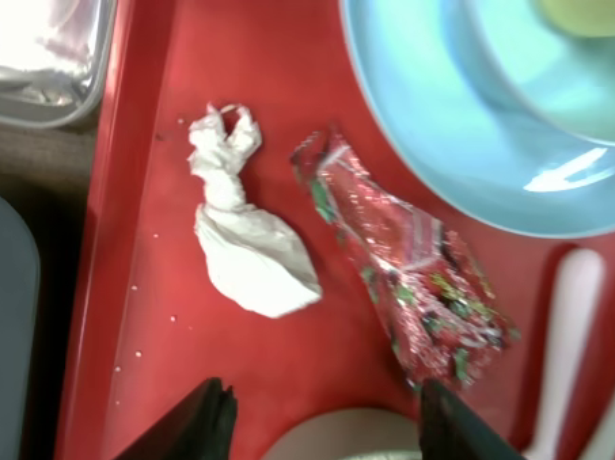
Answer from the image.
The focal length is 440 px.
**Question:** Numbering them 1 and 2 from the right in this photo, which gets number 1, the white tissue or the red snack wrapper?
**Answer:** The red snack wrapper

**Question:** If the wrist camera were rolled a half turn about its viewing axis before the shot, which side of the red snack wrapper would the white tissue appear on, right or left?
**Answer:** Right

